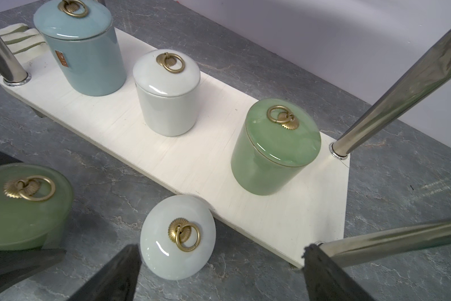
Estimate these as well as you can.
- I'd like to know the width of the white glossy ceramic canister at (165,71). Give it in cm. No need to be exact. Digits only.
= 7
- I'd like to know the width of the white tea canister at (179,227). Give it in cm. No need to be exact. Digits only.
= 7
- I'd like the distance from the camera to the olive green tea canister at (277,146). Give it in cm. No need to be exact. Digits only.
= 18
